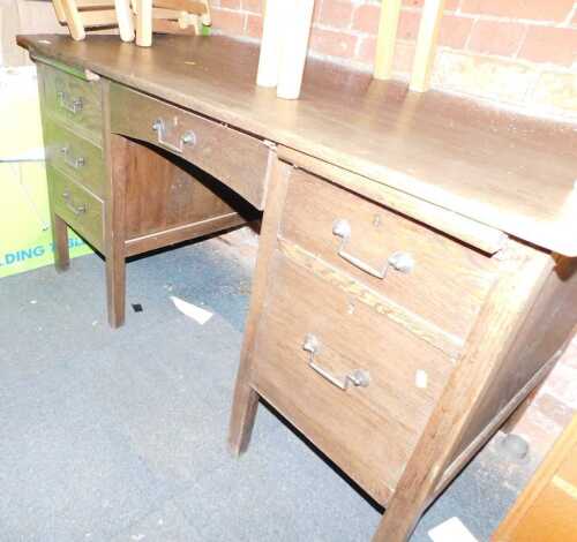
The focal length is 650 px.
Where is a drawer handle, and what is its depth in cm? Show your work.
Location: (391, 262)
Edge pixels: (332, 233), (409, 272)
Size in pixels = √((409 - 332)² + (272 - 233)²) = 86 px
Physical size ≈ 12.3 cm
Distance from the camera = focal length · physical size / size in pixels = 650 · 12.3 / 86 = 93.0 cm
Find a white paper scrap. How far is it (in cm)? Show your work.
Location: (192, 310)
Edge pixels: (171, 299), (208, 320)
Size in pixels = √((208 - 171)² + (320 - 299)²) = 43 px
Physical size ≈ 11.4 cm
Distance from the camera = focal length · physical size / size in pixels = 650 · 11.4 / 43 = 172.3 cm
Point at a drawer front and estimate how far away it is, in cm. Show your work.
Location: (335, 355)
Edge pixels: (270, 263), (406, 459)
Size in pixels = √((406 - 270)² + (459 - 263)²) = 239 px
Physical size ≈ 38.5 cm
Distance from the camera = focal length · physical size / size in pixels = 650 · 38.5 / 239 = 104.7 cm
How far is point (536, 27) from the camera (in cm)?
125.0
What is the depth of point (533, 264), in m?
0.831
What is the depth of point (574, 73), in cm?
122.6
